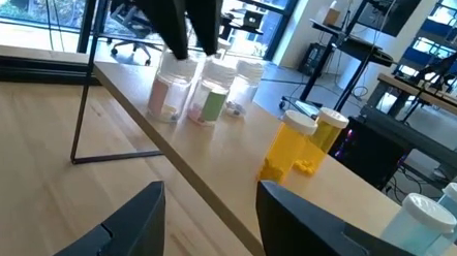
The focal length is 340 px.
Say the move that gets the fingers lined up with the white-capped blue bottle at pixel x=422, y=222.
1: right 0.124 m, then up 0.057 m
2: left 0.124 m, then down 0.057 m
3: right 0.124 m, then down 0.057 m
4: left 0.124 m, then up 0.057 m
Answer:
3
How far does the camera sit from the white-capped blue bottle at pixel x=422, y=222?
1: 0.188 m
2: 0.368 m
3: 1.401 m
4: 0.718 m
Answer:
1
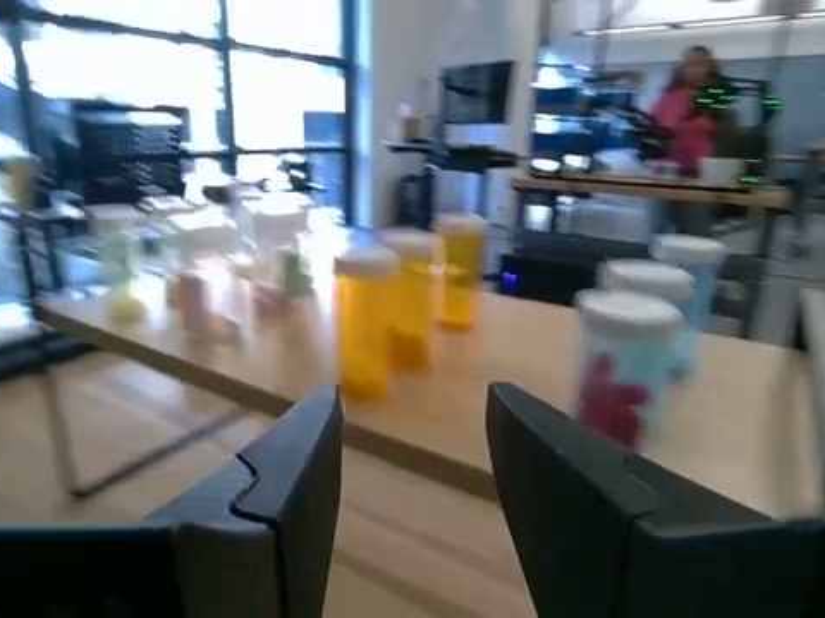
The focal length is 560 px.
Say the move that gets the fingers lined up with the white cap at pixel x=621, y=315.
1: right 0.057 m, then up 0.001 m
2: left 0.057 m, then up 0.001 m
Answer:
1
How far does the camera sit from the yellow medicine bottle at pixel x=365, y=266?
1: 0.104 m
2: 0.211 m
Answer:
2
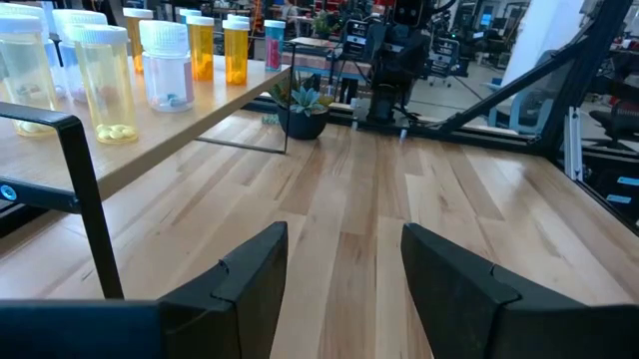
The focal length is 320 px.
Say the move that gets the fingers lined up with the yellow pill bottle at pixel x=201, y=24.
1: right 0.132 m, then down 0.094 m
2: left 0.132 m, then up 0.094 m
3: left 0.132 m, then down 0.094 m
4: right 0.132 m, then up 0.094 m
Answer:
2
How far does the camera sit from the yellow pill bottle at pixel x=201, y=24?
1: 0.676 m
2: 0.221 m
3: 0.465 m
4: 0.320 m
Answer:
4
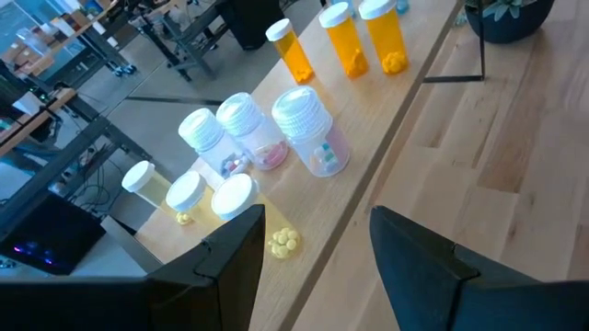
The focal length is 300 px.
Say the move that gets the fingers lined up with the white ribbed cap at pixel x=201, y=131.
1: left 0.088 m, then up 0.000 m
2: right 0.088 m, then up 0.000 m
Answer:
1
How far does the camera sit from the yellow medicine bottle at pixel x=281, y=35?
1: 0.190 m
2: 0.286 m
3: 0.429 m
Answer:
2
